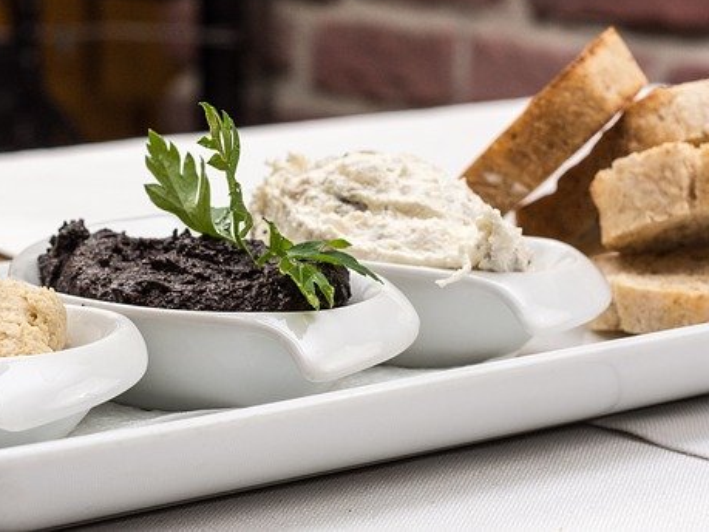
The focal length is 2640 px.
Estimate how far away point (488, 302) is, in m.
0.64
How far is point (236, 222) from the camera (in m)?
0.62
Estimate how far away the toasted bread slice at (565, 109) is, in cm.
73.4
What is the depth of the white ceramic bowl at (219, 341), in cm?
59.3
